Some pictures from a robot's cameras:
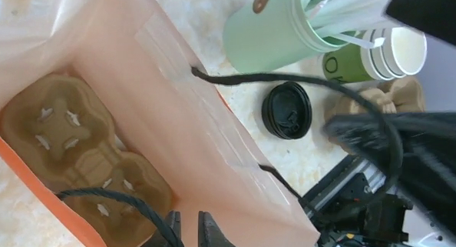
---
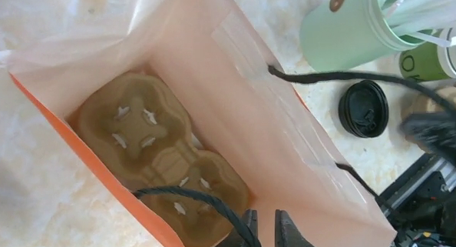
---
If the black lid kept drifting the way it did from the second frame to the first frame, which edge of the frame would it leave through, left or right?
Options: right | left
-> left
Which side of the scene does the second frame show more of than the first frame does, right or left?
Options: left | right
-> left
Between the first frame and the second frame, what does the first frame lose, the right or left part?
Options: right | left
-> left
